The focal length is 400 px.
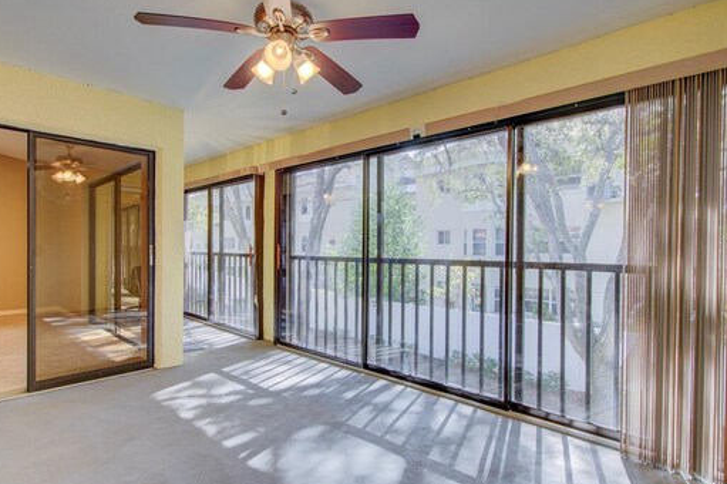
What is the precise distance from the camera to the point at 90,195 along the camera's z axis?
377 centimetres

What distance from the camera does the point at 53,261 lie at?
3.46 metres

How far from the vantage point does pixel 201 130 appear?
14.9 ft

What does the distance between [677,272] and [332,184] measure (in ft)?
9.96

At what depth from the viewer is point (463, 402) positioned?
3.24 metres

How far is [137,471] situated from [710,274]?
127 inches

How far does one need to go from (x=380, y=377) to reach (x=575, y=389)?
1581 mm

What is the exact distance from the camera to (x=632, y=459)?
2.46 m

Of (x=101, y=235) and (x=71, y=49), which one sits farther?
(x=101, y=235)

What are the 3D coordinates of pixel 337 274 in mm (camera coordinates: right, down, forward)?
(-298, 349, 4372)

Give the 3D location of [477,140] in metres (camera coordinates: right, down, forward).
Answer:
(0.91, -0.83, 3.34)

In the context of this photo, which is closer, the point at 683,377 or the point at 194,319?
the point at 683,377

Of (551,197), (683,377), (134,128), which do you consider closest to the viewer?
(683,377)

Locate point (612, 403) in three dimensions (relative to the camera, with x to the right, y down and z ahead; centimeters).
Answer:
(158, 104, 272)

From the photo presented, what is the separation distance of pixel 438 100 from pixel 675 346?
7.63 ft

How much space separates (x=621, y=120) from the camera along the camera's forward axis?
2695 millimetres

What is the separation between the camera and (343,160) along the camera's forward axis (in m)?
4.24

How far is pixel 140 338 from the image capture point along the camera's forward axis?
12.7 feet

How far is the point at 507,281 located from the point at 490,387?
0.88 metres

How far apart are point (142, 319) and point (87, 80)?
88.5 inches

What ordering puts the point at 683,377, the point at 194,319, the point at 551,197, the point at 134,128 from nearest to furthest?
the point at 683,377 → the point at 551,197 → the point at 134,128 → the point at 194,319

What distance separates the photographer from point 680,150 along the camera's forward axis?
2.38 m
